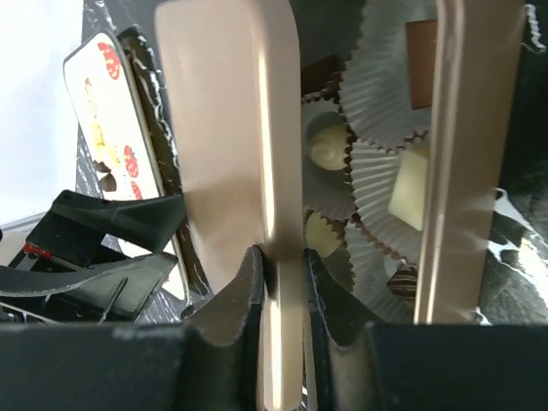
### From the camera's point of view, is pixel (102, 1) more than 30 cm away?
yes

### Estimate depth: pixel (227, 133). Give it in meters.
Around 0.155 m.

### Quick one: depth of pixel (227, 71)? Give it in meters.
That's 0.140 m.

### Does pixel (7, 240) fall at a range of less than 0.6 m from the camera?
yes

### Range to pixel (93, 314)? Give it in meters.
About 0.285 m.

